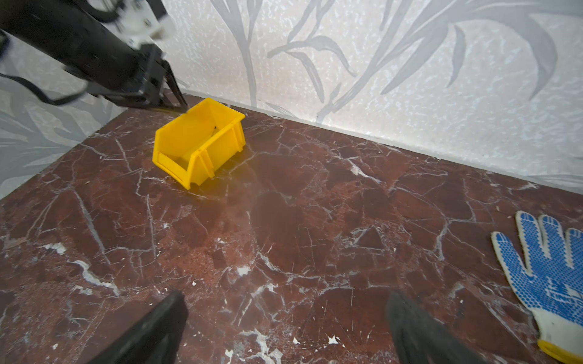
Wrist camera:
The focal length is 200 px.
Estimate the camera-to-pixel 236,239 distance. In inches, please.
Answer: 14.2 inches
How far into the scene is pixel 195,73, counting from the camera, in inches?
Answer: 24.6 inches
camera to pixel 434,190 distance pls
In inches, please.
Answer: 15.9 inches
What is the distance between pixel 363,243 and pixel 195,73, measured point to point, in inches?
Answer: 25.2 inches
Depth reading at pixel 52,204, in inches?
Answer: 16.5 inches
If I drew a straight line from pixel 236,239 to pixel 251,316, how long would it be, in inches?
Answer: 4.6 inches
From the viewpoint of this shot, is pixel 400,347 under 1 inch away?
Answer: no
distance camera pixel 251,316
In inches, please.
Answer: 11.6 inches
